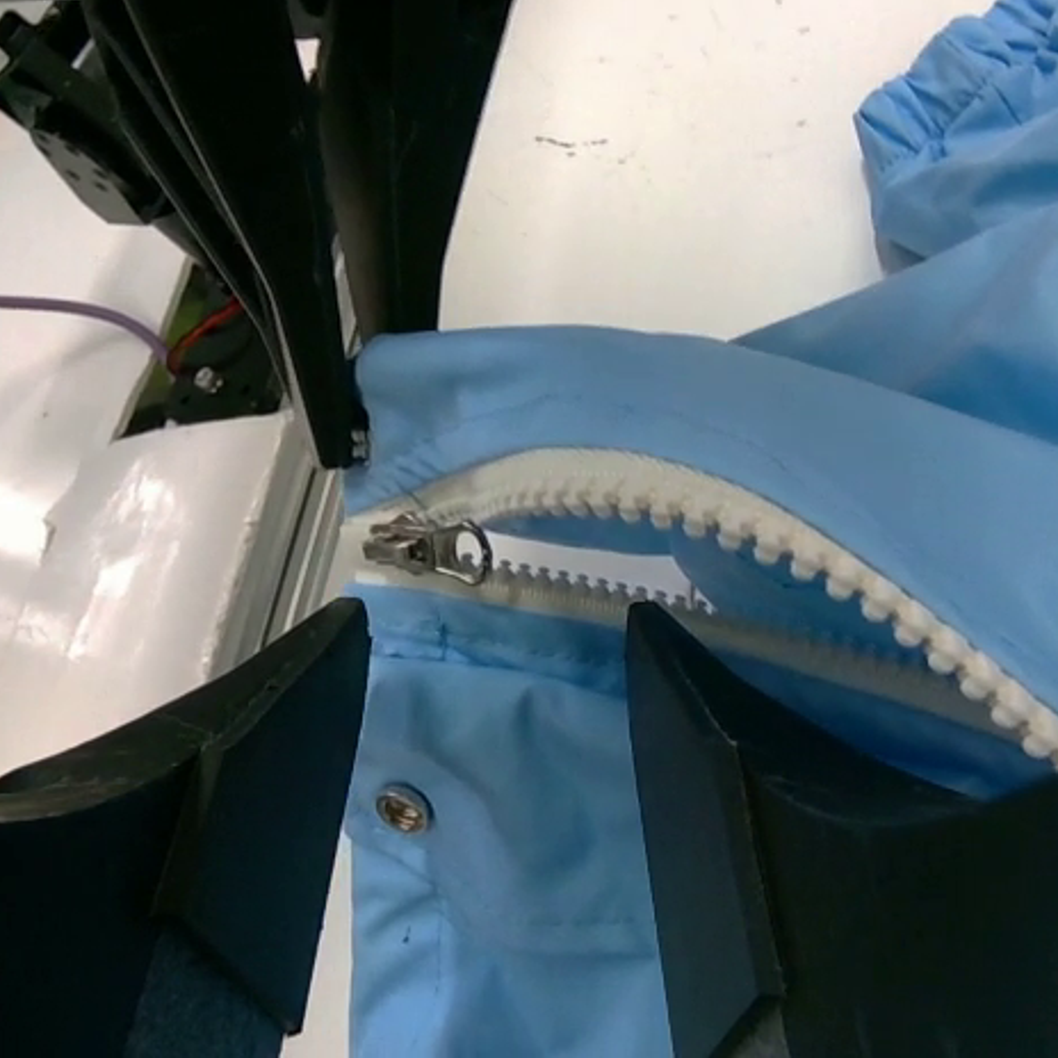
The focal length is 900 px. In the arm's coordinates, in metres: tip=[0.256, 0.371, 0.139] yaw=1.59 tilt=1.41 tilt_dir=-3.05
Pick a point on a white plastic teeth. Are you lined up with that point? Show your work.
White plastic teeth: pixel (541, 482)
Going straight down, the gripper lands at: (539, 653)
Error right in the picture ≈ 0.024 m
Error up in the picture ≈ 0.004 m
Picture right, in the arm's axes = (cos(yaw), sin(yaw)) = (cos(1.59), sin(1.59)) = (-0.019, 1.000)
Picture up, in the arm's axes = (-sin(yaw), cos(yaw)) = (-1.000, -0.019)
Move = error right * picture right + error up * picture up = 0.024 * (-0.019, 1.000) + 0.004 * (-1.000, -0.019) = (-0.004, 0.024) m
Target = tip + move = (0.256, 0.371) + (-0.004, 0.024) = (0.252, 0.395) m
Distance to move = sqrt((-0.004)^2 + 0.024^2) = 0.024 m
Lined up (within 0.02 m)? 0.024 >= 0.02, so no
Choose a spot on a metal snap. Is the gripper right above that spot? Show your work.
Metal snap: pixel (404, 808)
Going straight down, the gripper lands at: (539, 653)
Error right in the picture ≈ -0.031 m
Error up in the picture ≈ -0.023 m
Picture right, in the arm's axes = (cos(yaw), sin(yaw)) = (cos(1.59), sin(1.59)) = (-0.019, 1.000)
Picture up, in the arm's axes = (-sin(yaw), cos(yaw)) = (-1.000, -0.019)
Move = error right * picture right + error up * picture up = -0.031 * (-0.019, 1.000) + (-0.023) * (-1.000, -0.019) = (0.024, -0.031) m
Target = tip + move = (0.256, 0.371) + (0.024, -0.031) = (0.280, 0.340) m
Distance to move = sqrt(0.024^2 + (-0.031)^2) = 0.039 m
Lined up (within 0.02 m)? 0.039 >= 0.02, so no
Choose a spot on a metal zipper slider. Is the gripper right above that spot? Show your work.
Metal zipper slider: pixel (413, 546)
Going straight down, the gripper lands at: (539, 653)
Error right in the picture ≈ -0.018 m
Error up in the picture ≈ 0.018 m
Picture right, in the arm's axes = (cos(yaw), sin(yaw)) = (cos(1.59), sin(1.59)) = (-0.019, 1.000)
Picture up, in the arm's axes = (-sin(yaw), cos(yaw)) = (-1.000, -0.019)
Move = error right * picture right + error up * picture up = -0.018 * (-0.019, 1.000) + 0.018 * (-1.000, -0.019) = (-0.018, -0.018) m
Target = tip + move = (0.256, 0.371) + (-0.018, -0.018) = (0.238, 0.353) m
Distance to move = sqrt((-0.018)^2 + (-0.018)^2) = 0.025 m
Lined up (within 0.02 m)? 0.025 >= 0.02, so no
